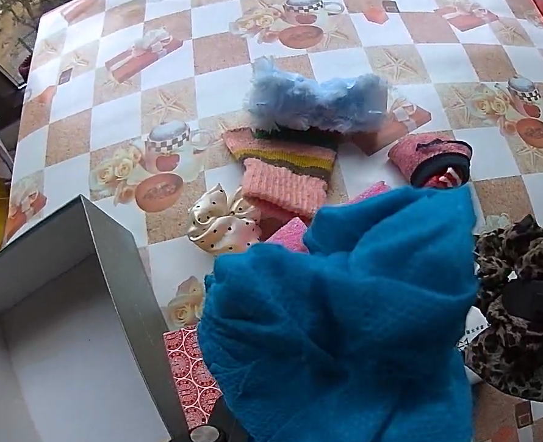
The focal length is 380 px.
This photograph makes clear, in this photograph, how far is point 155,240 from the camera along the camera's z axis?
0.354m

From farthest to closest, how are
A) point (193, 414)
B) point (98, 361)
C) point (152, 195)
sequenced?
point (152, 195) > point (98, 361) > point (193, 414)

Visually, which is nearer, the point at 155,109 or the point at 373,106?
the point at 373,106

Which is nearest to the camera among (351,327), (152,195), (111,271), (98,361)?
(351,327)

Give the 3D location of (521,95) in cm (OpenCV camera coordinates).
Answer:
(30.2, -16.9, 37.3)

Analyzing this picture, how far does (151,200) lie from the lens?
0.367 m

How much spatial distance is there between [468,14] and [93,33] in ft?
1.721

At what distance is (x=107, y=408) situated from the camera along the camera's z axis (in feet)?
0.995

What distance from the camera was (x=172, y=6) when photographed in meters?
0.450

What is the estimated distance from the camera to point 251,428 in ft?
0.235

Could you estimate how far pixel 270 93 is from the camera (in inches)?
12.82

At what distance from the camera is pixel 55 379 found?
31.6 cm

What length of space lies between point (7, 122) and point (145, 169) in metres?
0.950

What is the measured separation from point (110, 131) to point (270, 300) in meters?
0.398

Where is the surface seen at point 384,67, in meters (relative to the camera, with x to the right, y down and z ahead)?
(0.124, -0.180, 0.393)

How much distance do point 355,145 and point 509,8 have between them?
0.375 m

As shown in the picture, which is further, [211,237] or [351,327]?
[211,237]

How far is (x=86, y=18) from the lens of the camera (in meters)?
0.465

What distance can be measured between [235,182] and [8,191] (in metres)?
1.025

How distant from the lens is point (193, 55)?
41.9 centimetres

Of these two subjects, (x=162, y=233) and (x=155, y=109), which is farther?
(x=155, y=109)

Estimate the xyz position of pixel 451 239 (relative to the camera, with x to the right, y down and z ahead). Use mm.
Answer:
(31, 3, 59)

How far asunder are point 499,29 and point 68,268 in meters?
0.617
